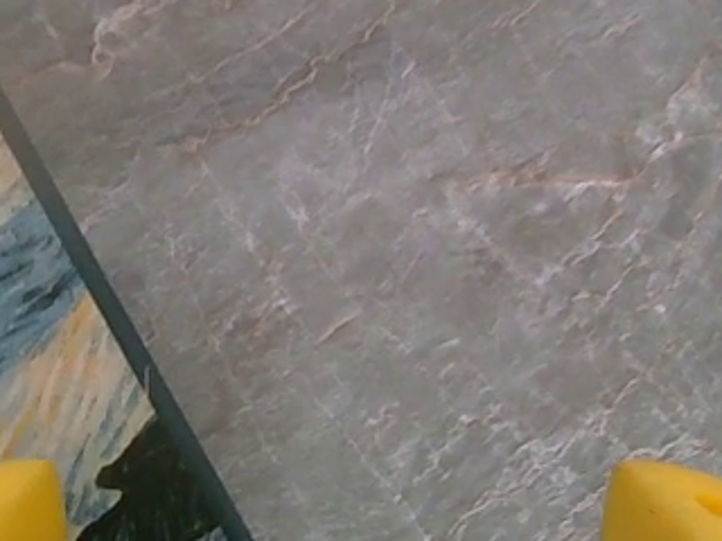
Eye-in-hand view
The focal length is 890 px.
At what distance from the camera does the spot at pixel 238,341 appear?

187 millimetres

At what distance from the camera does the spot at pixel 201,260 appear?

186 millimetres

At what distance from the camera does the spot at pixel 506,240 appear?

208 millimetres

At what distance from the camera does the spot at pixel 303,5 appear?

196 millimetres

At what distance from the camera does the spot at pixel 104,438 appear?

106 millimetres

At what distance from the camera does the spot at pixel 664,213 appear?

221 millimetres

